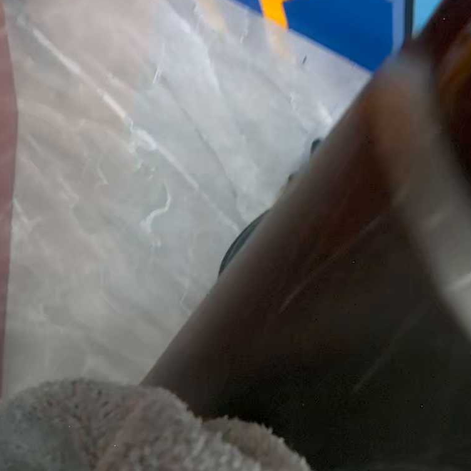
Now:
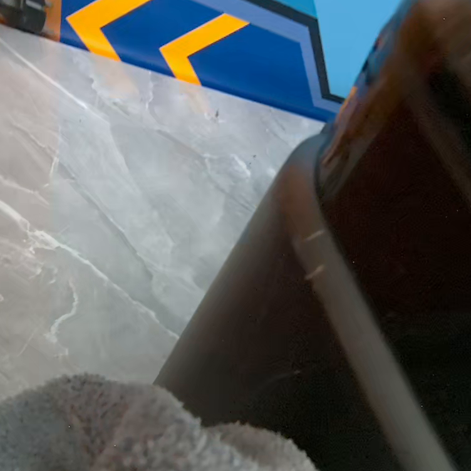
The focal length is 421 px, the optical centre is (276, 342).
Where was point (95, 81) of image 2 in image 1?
[197, 6]
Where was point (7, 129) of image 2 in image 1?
[117, 34]
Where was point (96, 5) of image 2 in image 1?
out of view
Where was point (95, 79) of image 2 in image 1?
[197, 5]
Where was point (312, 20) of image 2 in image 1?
out of view
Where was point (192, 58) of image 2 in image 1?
[286, 3]
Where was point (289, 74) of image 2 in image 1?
[375, 35]
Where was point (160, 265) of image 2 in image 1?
[245, 187]
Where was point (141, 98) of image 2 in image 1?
[237, 31]
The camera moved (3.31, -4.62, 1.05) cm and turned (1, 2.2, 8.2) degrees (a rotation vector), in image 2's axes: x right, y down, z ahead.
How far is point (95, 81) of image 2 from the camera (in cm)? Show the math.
In image 1: (197, 6)
Lens distortion: small, but non-square pixels can throw off triangulation
Depth ~ 35.9 cm
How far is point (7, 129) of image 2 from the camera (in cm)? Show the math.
In image 1: (117, 34)
Lens distortion: small, but non-square pixels can throw off triangulation
Depth ~ 29.7 cm
